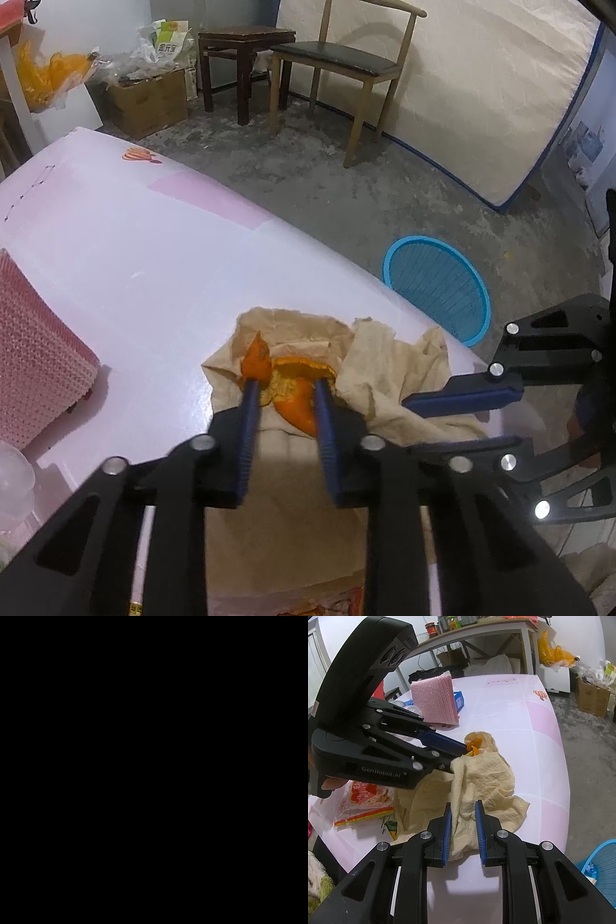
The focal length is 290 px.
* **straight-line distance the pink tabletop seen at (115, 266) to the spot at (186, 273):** 54 millimeters
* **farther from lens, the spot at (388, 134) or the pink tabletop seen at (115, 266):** The spot at (388, 134)
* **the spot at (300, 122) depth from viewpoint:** 1137 millimeters
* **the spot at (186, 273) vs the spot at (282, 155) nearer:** The spot at (186, 273)
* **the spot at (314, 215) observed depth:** 853 millimeters
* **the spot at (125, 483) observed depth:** 54 millimeters
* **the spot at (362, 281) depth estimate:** 195 millimeters
